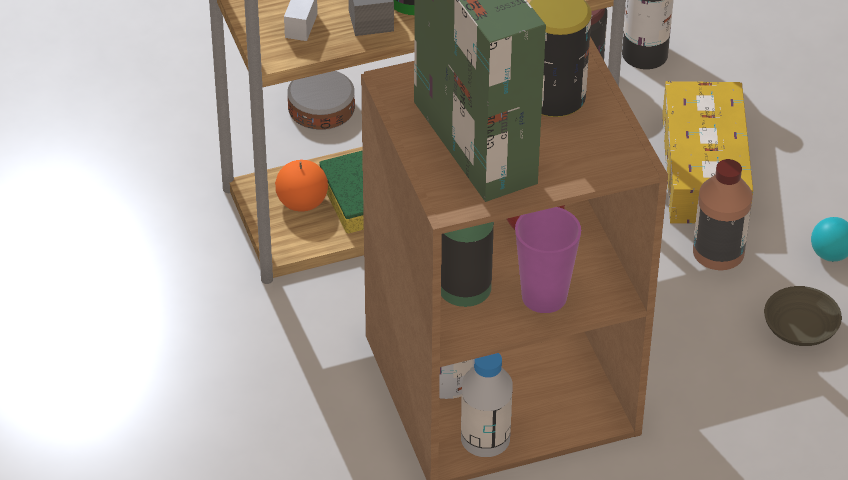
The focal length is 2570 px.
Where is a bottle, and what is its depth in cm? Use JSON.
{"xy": [486, 407], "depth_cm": 281.0}
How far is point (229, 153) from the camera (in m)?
3.125
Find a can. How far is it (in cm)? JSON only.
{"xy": [564, 54], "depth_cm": 260.1}
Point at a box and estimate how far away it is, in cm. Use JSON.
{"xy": [483, 87], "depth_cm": 248.2}
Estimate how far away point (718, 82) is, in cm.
322.9
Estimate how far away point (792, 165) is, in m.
3.210
